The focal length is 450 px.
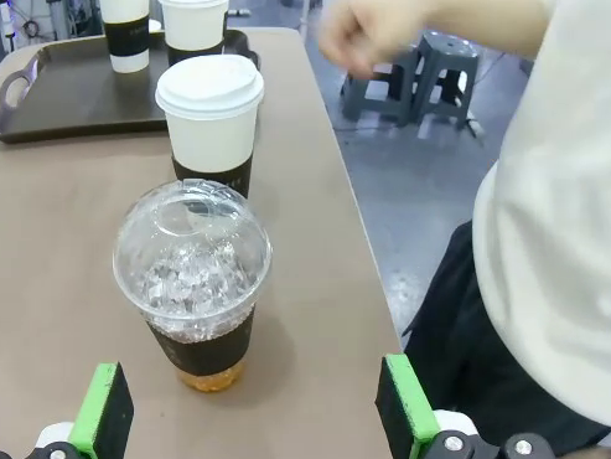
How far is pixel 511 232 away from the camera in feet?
1.245

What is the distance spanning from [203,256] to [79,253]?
0.853ft

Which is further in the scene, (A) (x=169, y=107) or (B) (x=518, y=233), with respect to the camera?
(B) (x=518, y=233)

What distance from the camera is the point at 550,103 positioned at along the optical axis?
1.079 feet

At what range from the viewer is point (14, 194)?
1.517 ft

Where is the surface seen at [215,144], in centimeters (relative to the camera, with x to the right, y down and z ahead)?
(-7.3, -6.9, 35.7)

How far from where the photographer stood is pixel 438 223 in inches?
69.07

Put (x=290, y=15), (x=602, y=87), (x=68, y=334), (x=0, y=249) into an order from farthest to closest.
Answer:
(x=290, y=15)
(x=0, y=249)
(x=68, y=334)
(x=602, y=87)

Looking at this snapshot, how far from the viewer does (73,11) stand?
2.069 metres

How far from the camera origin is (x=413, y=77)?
2102mm

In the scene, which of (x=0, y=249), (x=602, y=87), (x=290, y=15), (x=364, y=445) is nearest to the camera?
(x=602, y=87)

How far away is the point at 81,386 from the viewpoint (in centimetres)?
32.4

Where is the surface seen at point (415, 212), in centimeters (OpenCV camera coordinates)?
(44.6, -6.8, 178.4)

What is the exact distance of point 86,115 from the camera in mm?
571

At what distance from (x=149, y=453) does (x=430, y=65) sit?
2.123m

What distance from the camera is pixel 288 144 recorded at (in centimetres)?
56.8

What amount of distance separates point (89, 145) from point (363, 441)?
472 millimetres

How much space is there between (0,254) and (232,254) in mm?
331

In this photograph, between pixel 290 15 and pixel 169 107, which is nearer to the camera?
pixel 169 107

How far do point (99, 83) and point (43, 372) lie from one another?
1.561ft

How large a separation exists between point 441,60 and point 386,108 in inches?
14.75

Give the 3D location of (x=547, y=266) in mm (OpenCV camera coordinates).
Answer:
(200, 30, 335)

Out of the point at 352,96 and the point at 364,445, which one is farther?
the point at 352,96
